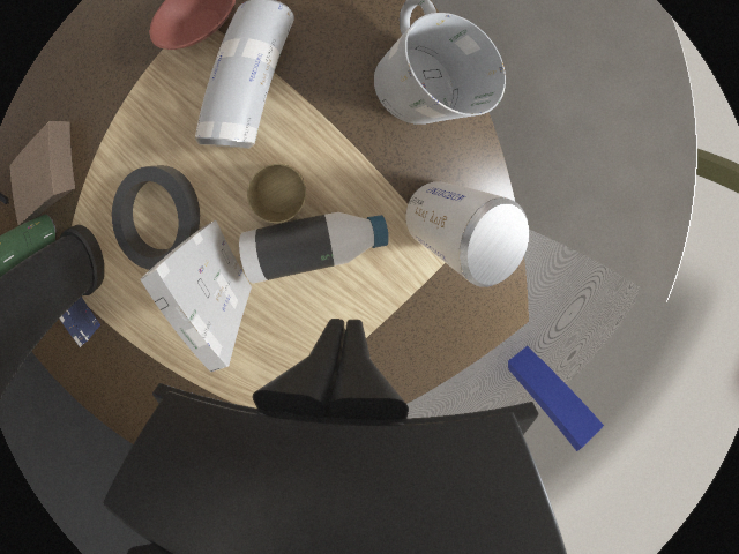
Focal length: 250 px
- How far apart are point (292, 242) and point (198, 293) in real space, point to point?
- 0.086 meters
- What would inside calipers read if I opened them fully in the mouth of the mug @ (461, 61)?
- 0.088 meters
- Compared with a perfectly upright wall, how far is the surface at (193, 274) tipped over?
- 0°
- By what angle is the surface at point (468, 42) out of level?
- 89°
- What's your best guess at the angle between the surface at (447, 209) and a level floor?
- 90°
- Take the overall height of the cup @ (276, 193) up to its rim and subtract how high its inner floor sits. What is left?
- 0.039 meters
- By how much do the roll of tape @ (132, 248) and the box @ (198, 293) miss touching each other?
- 0.004 meters
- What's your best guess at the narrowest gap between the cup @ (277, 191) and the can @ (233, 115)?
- 0.023 meters
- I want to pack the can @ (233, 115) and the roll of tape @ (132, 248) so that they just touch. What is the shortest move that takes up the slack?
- 0.039 meters
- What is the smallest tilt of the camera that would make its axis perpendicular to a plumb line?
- 60°
